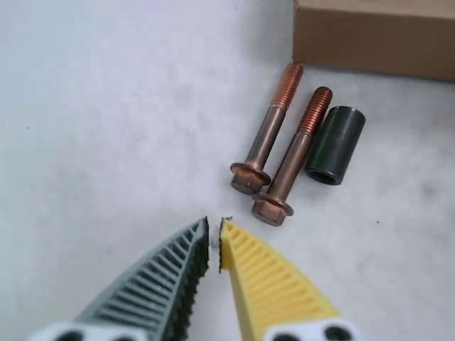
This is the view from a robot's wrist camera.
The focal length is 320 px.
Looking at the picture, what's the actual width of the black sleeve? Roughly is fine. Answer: Just about 19 mm.
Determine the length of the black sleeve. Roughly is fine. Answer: I'd guess 37 mm.
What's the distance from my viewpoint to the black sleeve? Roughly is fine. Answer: 145 mm from the camera.
